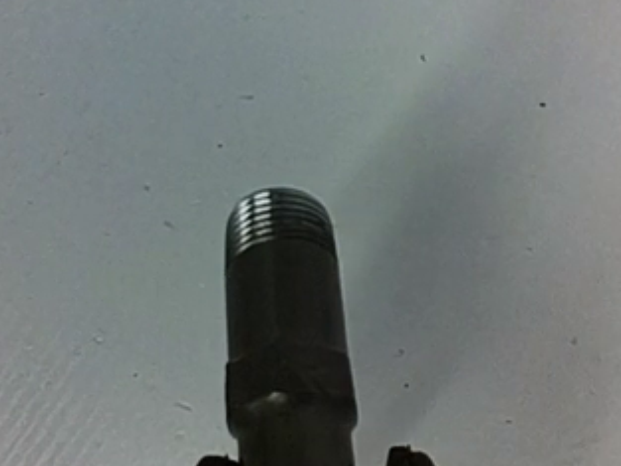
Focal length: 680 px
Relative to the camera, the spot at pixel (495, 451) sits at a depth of 25 cm.
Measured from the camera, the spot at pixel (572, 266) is 27 cm away.
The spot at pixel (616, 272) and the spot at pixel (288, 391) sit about 22 cm from each other.
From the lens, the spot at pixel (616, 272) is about 27 cm away.
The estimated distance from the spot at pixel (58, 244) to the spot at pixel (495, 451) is 19 cm.
